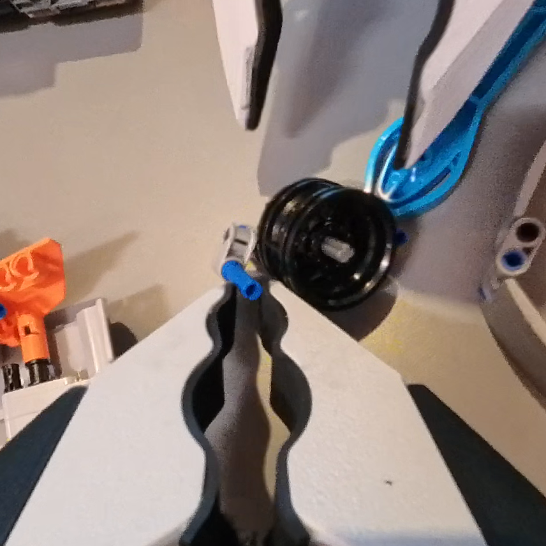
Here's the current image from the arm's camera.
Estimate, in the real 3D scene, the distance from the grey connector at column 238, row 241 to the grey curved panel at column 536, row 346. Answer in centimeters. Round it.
Roughly 8 cm in a straight line.
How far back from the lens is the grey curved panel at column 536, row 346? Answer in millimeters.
Looks like 125 mm.
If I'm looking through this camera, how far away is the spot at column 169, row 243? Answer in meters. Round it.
Estimated at 0.17 m.
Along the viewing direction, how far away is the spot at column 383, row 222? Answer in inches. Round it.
The depth is 5 in.
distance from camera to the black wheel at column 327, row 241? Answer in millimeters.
Estimated at 131 mm.
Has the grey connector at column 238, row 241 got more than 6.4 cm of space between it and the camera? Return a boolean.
True
